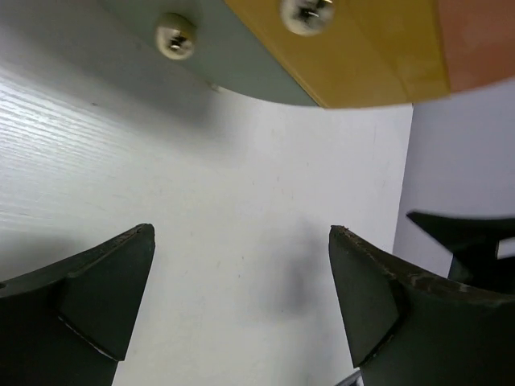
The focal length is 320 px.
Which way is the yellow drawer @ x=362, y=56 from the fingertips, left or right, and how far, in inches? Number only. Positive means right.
2.3
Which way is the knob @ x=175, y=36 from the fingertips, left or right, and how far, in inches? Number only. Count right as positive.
-1.4
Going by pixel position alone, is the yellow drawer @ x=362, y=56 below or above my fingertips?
above
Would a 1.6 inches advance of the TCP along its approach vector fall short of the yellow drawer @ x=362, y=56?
yes
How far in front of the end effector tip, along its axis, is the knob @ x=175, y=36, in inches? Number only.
3.3
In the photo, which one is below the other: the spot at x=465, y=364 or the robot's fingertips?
the spot at x=465, y=364
